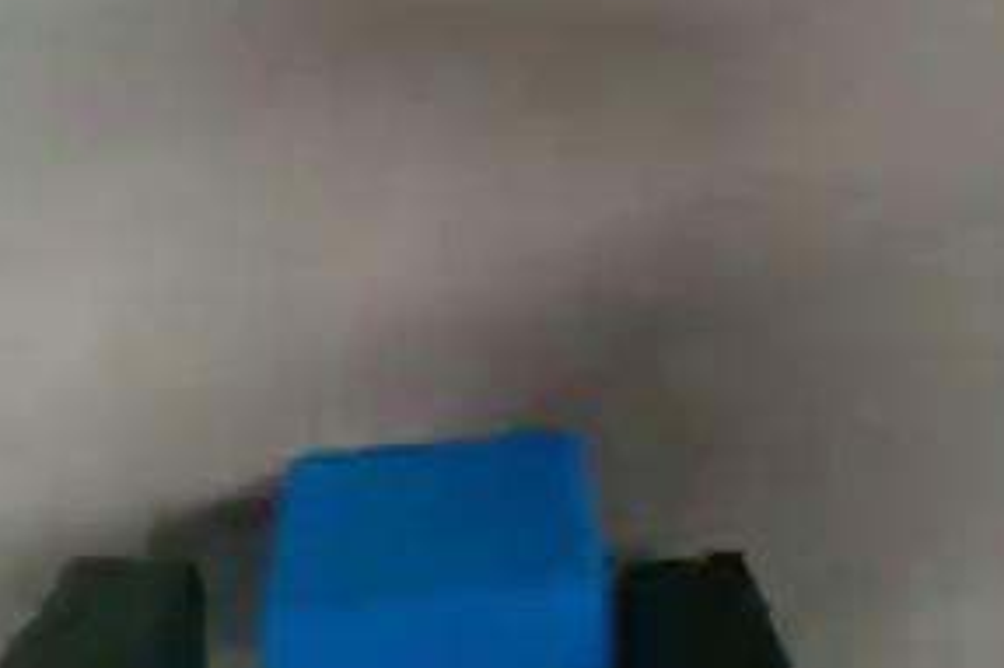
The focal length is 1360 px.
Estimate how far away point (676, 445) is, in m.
0.17
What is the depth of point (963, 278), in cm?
16.1
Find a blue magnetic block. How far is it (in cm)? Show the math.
Pixel: (439, 568)
Edges: (268, 623), (602, 561)
Span in pixels = sqrt((602 - 268)**2 + (623 - 561)**2) = 340 px
Actual span ~ 3.3 cm
Depth = focal length * actual span / span in pixels = 1360 * 3.3 / 340 = 13.2 cm
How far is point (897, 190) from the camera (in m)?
0.16
